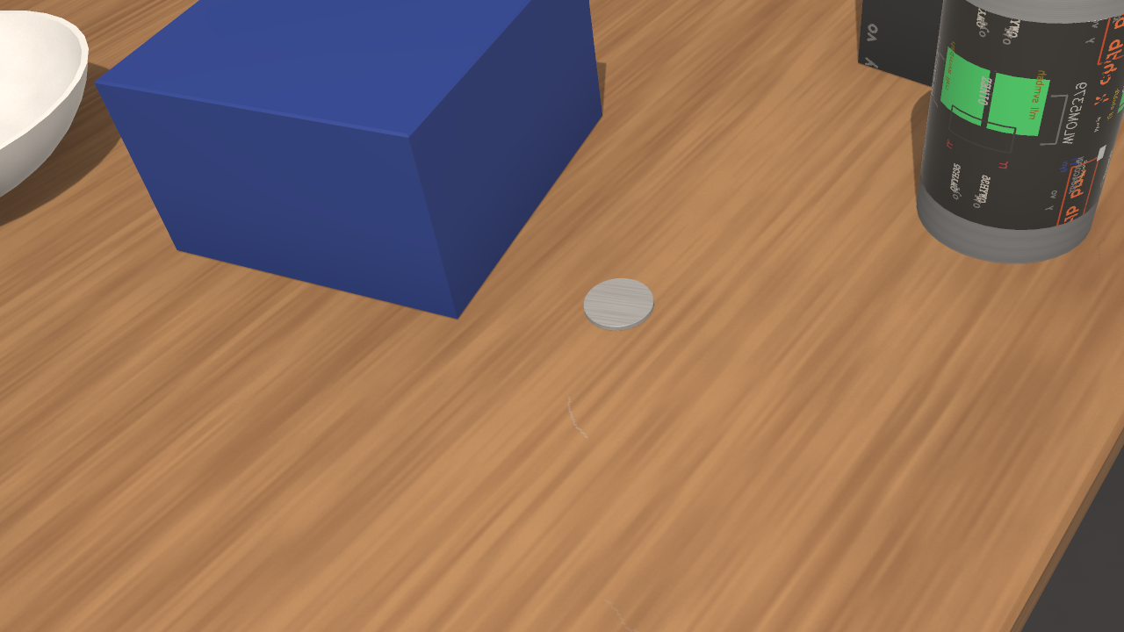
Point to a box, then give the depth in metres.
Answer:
(358,134), 0.330 metres

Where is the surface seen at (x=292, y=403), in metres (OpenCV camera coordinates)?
(-0.090, 0.029, 0.357)

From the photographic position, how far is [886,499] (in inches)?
11.83

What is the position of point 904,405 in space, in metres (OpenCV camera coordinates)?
(0.104, 0.027, 0.324)

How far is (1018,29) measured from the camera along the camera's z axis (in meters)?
0.30

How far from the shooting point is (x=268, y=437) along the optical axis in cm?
34.7

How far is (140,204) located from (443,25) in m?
0.17

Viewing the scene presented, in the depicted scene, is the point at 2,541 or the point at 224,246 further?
the point at 224,246

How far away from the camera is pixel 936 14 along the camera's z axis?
0.42m

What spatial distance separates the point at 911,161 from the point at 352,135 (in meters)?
0.21

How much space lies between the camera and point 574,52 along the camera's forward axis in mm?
416

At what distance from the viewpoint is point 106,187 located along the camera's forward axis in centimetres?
46.4

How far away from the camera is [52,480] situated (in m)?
0.34

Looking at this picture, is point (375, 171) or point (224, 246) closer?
point (375, 171)

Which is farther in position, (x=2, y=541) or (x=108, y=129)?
(x=108, y=129)

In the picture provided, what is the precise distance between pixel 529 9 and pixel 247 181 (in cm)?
11.5

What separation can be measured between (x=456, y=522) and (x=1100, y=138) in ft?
0.75

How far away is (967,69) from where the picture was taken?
0.33 metres
